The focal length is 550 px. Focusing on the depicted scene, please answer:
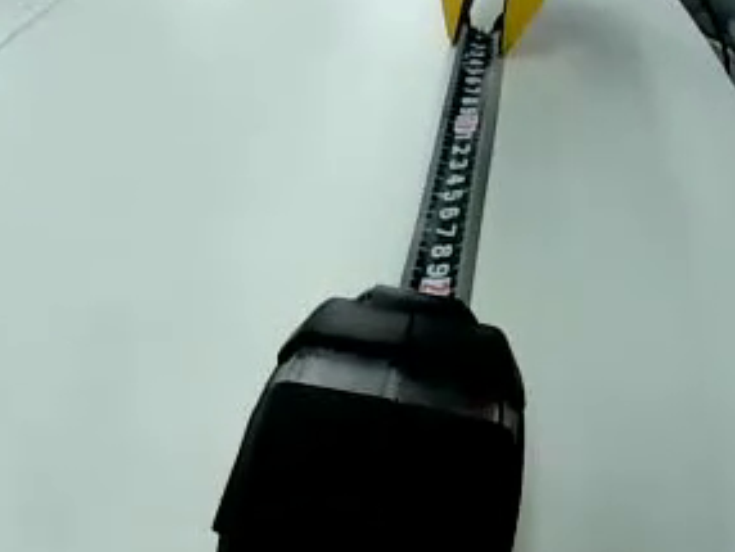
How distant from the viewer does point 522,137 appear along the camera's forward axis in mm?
262

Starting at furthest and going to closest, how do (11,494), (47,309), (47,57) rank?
(47,57) → (47,309) → (11,494)

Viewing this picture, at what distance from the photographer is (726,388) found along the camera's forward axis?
0.577 feet

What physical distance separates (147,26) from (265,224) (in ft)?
0.808

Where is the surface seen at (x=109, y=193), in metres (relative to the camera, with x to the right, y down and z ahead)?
(-0.120, -0.042, 0.234)

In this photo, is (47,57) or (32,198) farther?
(47,57)

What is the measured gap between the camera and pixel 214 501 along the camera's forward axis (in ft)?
0.492

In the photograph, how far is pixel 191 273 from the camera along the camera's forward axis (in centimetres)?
20.4

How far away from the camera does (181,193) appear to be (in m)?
0.232

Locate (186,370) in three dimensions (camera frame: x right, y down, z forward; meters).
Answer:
(-0.062, 0.032, 0.178)

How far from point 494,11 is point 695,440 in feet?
1.058

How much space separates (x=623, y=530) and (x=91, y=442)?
0.177 meters

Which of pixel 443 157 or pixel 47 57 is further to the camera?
pixel 47 57

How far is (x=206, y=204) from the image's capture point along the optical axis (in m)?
0.228

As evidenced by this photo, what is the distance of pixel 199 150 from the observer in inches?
9.91

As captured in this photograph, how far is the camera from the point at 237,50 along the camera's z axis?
0.317 m

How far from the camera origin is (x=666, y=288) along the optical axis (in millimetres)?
205

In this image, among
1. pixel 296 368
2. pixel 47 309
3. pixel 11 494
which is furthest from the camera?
pixel 47 309

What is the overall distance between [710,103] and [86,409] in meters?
0.399

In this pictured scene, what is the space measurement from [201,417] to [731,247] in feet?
0.806

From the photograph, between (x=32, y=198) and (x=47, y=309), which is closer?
(x=47, y=309)

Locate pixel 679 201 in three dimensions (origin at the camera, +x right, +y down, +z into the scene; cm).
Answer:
(15.5, -4.2, 23.9)

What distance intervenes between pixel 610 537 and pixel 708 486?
0.149 ft
